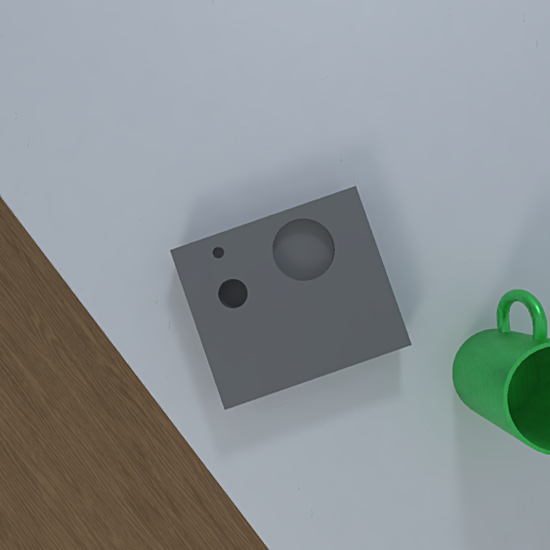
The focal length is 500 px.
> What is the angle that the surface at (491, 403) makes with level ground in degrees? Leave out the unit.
90
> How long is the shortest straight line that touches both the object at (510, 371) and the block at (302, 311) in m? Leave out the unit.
0.05
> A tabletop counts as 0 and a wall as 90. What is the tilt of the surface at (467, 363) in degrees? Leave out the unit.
90
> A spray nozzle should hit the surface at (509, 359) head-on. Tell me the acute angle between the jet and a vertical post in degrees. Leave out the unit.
90
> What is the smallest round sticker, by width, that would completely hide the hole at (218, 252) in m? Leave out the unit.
0.01
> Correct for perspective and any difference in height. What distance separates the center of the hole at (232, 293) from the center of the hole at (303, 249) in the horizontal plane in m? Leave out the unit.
0.07
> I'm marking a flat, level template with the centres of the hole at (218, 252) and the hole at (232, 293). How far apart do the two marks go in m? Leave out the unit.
0.04
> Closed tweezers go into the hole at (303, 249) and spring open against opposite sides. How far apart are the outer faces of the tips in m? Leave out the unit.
0.05
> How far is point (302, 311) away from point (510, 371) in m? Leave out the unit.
0.16
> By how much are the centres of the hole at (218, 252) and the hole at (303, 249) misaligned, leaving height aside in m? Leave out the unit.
0.07
